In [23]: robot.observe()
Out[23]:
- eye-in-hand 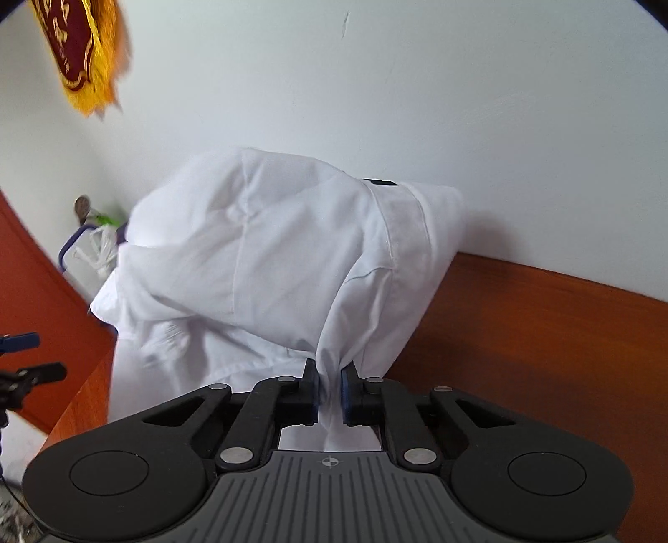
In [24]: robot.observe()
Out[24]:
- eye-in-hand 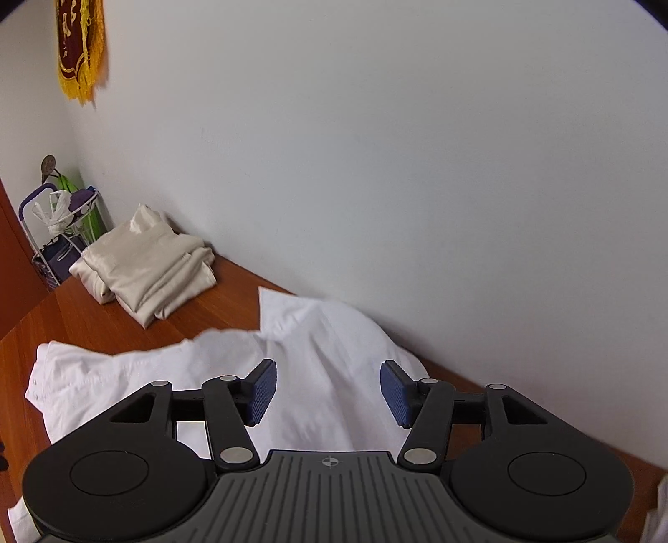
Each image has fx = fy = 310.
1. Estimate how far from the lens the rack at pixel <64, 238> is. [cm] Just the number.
115.1
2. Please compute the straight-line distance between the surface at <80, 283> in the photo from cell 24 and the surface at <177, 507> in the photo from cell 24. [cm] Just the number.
74.9
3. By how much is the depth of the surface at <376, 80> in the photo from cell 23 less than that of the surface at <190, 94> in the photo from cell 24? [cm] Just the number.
12.9
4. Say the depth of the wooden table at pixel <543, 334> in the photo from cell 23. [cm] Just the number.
19.5
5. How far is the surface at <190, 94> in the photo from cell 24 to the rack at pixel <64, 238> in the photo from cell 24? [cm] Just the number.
140.8
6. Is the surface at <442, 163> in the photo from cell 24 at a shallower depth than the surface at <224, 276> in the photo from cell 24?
yes
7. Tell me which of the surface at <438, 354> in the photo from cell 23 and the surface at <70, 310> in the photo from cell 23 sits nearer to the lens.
surface at <438, 354> in the photo from cell 23
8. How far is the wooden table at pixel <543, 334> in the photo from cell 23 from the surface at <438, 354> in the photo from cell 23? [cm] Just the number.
8.3
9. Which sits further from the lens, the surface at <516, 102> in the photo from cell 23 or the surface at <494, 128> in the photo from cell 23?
surface at <494, 128> in the photo from cell 23
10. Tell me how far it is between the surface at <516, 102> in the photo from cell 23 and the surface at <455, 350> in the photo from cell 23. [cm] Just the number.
19.3
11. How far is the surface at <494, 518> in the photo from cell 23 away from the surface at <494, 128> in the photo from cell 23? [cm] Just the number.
25.0
